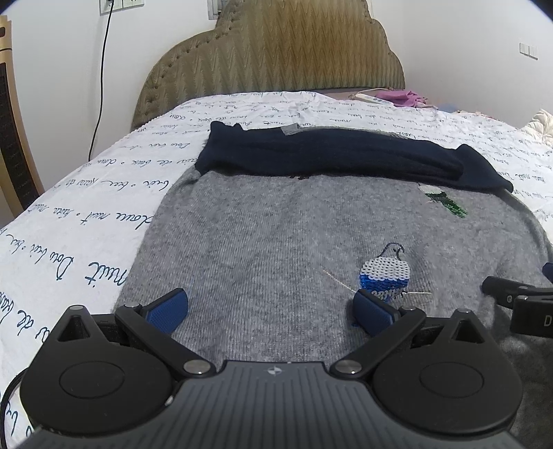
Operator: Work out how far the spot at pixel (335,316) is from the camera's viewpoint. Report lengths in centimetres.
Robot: about 13.0 cm
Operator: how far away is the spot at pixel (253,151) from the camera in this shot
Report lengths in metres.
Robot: about 0.306 m
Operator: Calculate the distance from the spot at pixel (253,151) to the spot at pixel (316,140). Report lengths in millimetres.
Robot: about 80 mm
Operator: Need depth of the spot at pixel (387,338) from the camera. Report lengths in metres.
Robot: about 0.072 m
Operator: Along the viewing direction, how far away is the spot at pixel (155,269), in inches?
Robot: about 6.2 in
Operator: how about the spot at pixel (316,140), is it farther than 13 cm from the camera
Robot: yep
